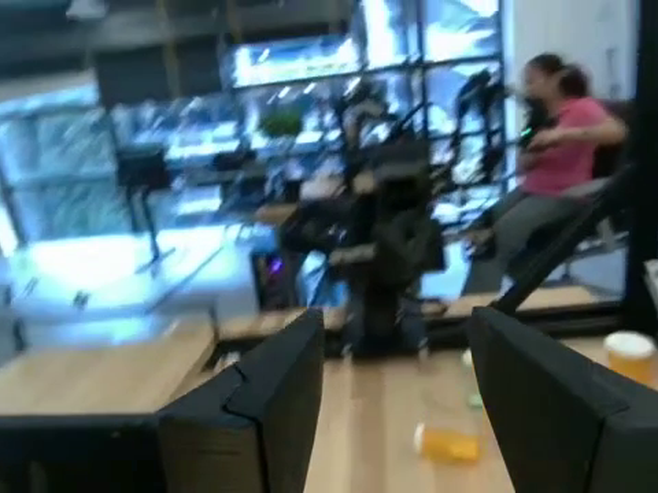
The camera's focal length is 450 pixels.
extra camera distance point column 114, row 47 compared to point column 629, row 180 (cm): 311
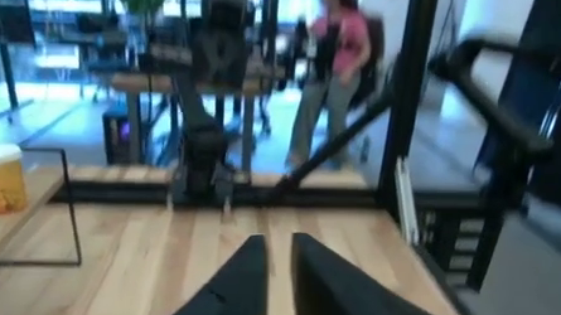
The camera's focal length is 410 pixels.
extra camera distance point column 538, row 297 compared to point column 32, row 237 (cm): 141
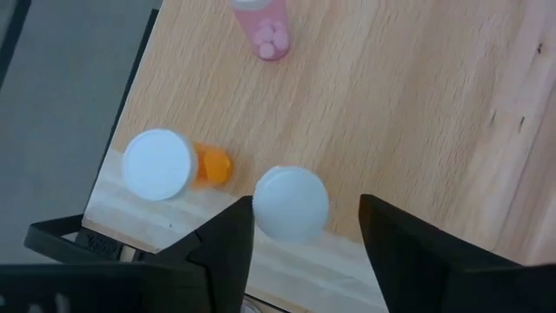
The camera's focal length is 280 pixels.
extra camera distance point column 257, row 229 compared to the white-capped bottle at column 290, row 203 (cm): 6
